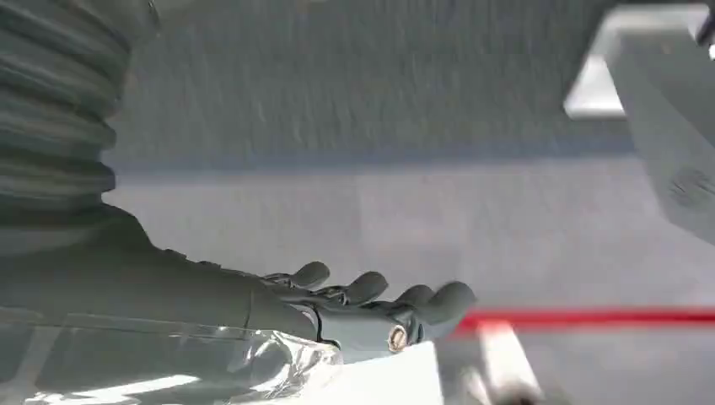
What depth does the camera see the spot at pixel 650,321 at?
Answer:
Along the camera's viewing axis, the spot at pixel 650,321 is 54.2 centimetres out.
